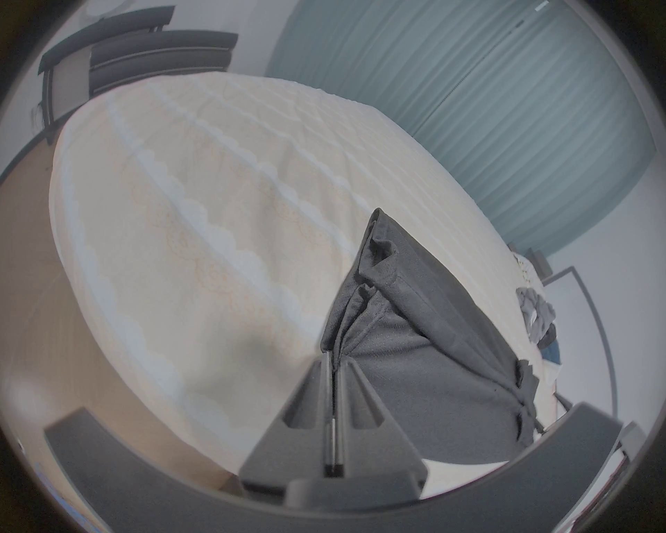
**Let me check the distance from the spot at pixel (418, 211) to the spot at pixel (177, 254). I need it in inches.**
My estimate is 12 inches.

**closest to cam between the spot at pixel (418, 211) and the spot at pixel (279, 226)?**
The spot at pixel (279, 226) is closest.

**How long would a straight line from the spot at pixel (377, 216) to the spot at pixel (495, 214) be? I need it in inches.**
69 inches

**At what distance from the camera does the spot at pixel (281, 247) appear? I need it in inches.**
5 inches, roughly.

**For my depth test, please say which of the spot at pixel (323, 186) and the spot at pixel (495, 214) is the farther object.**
The spot at pixel (495, 214) is deeper.

